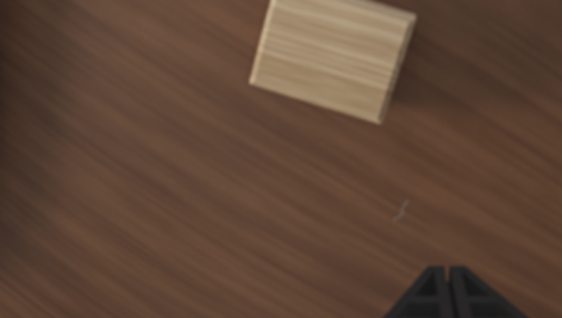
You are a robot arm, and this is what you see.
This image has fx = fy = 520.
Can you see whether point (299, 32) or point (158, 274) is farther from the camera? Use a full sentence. Between point (299, 32) and point (158, 274), the object deeper in the scene is point (158, 274).
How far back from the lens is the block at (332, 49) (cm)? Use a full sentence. The block at (332, 49) appears at a camera distance of 12.0 centimeters.
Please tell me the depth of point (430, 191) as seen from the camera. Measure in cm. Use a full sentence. Relative to the camera, point (430, 191) sits at a depth of 14.8 centimeters.
